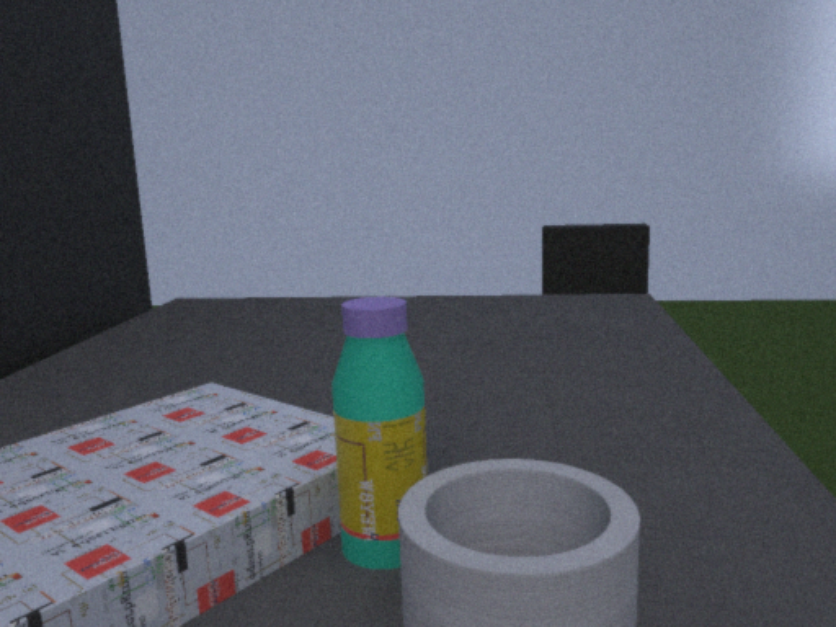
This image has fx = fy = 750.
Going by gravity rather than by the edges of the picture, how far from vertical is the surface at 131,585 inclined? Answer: 0°
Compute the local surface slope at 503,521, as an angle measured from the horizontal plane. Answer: 90°
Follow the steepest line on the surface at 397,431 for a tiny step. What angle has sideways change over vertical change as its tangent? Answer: 0°
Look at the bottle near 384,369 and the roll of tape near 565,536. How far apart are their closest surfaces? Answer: 0.01 m
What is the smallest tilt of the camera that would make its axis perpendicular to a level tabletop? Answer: 77°
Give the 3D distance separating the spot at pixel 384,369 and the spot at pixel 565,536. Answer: 0.11 m
